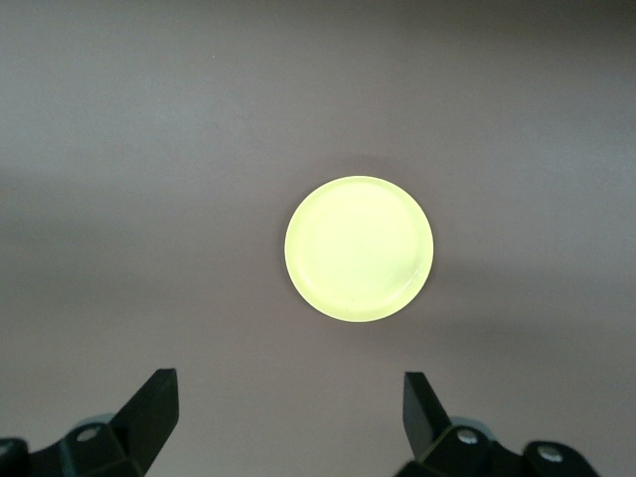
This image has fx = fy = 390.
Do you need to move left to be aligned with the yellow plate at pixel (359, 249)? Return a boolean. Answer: False
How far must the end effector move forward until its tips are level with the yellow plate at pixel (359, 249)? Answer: 0.333 m
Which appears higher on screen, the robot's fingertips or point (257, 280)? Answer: Point (257, 280)
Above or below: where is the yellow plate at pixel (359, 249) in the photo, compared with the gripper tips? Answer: Above
